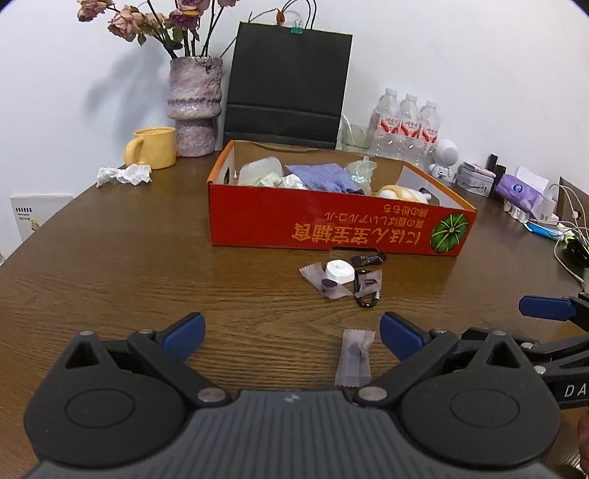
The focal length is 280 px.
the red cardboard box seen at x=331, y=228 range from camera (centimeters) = 29
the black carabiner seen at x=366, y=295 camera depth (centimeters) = 25
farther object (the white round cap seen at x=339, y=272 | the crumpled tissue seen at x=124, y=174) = crumpled tissue
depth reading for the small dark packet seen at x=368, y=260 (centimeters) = 29
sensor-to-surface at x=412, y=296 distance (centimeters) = 26
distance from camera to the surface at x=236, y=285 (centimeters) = 24
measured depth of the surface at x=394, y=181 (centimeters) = 51
